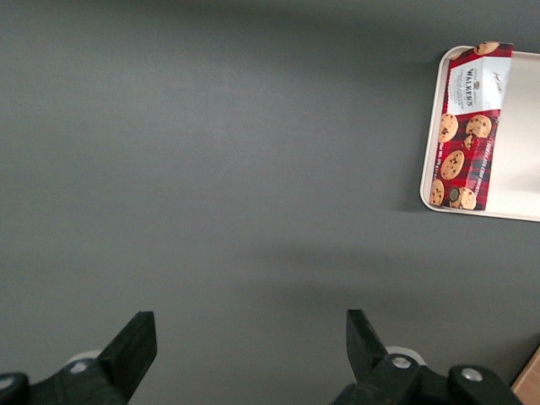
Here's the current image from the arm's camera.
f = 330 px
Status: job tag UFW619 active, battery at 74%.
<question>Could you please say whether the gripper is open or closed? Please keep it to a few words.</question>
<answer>It is open.</answer>
<question>From where the camera is, is the point at (420, 336) the more distant one compared to the box at pixel (470, 127)?</question>
<answer>yep</answer>
<question>So how far away from us is the point at (1, 127) in this picture? Measure in centimeters. Reply in plain English.</question>
<answer>In camera coordinates, the point at (1, 127) has a depth of 53.0 cm.</answer>
<question>Distance from camera to the point at (42, 207): does it exceed 27 cm?</question>
<answer>yep</answer>
<question>The point at (175, 78) — depth? Measure in centimeters. Reply in plain English.</question>
<answer>In this image, the depth of the point at (175, 78) is roughly 52.2 cm.</answer>
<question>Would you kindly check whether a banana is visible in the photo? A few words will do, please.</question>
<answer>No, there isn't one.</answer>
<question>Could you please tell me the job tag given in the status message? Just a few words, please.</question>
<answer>UFW619</answer>
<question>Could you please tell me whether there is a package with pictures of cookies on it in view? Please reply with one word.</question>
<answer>Yes</answer>
